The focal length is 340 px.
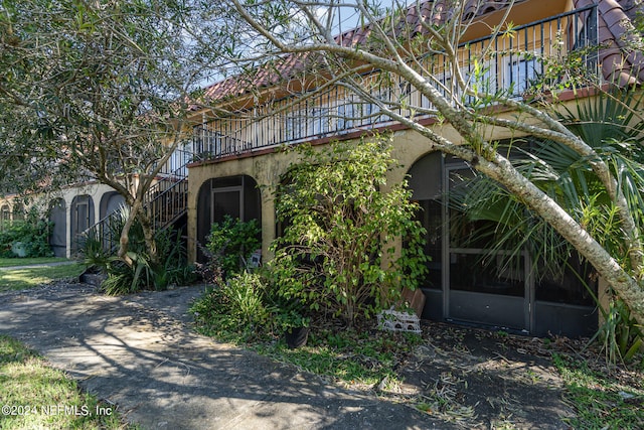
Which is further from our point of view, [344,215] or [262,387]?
[344,215]

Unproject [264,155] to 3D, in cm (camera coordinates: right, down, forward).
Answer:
(-126, -129, 734)

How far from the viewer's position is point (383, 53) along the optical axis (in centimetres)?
487

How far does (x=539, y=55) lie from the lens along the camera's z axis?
3.77 metres

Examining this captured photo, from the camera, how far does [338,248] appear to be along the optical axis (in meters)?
4.74

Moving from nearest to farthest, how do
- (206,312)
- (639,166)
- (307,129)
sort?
(639,166) < (206,312) < (307,129)

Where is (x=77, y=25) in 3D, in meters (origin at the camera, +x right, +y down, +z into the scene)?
(-2.48, -1.92, 3.43)

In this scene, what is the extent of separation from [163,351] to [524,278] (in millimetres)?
4965

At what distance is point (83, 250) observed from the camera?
27.2 feet

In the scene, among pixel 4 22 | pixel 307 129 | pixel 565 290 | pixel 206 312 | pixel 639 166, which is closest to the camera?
pixel 639 166

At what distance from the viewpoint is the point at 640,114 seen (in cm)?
352

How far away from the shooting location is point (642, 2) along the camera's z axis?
3.56 meters

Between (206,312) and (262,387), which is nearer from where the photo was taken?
(262,387)

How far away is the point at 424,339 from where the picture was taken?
459 centimetres

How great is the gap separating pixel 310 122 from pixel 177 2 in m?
3.16

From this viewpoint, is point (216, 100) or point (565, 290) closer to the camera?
point (565, 290)

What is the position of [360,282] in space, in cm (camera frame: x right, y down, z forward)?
(58, 101, 505)

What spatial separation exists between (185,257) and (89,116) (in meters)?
4.50

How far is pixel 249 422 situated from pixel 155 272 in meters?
6.06

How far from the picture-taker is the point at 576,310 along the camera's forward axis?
14.6 feet

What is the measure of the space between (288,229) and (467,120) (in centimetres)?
272

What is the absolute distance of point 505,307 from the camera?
489 cm

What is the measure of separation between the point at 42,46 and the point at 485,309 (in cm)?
684
